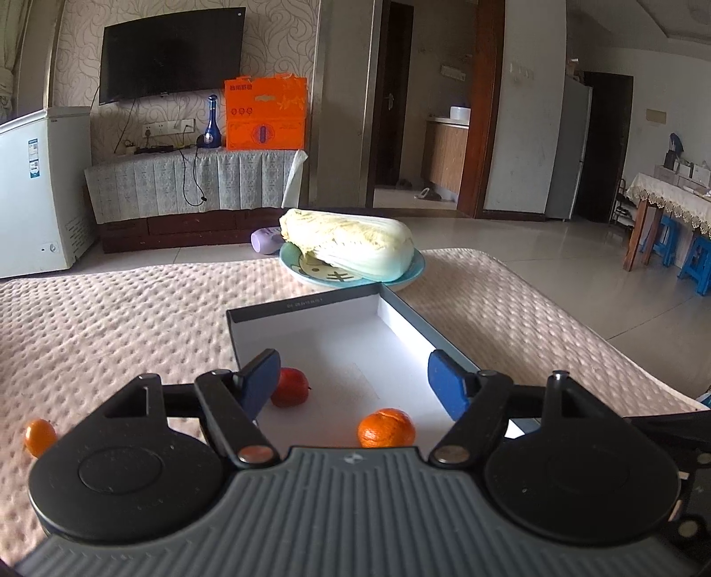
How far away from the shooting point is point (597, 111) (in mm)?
2671

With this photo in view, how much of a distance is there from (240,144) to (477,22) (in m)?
2.235

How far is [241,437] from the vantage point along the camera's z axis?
6.4 cm

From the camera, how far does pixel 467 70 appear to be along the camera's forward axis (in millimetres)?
3112

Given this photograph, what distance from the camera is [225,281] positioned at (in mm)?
434

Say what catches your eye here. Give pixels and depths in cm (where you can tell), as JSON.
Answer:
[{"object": "mandarin", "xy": [386, 428], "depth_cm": 20.6}, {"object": "plate", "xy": [413, 271], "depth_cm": 45.0}, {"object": "napa cabbage", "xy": [350, 247], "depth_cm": 43.4}, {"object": "small orange", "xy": [39, 437]}, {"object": "red fruit", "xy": [289, 387], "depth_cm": 24.5}, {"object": "shallow box", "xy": [301, 306], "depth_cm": 34.1}]

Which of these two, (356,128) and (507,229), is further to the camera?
(507,229)

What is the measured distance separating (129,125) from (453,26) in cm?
338.7

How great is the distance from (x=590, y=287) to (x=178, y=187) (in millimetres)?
2476

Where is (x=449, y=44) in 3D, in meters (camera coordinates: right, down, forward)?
(1.051, -2.606, 2.920)

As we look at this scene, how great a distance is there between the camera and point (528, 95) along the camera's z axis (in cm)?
220.9

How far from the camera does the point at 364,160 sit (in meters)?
2.128

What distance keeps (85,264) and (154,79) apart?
114.9 centimetres

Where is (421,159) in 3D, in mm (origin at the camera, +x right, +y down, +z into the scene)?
(747, -1329, 3504)

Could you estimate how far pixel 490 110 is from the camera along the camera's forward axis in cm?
220.1

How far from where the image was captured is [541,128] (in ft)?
7.840

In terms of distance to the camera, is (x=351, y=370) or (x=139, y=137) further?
(x=139, y=137)

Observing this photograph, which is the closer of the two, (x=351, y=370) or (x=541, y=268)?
(x=351, y=370)
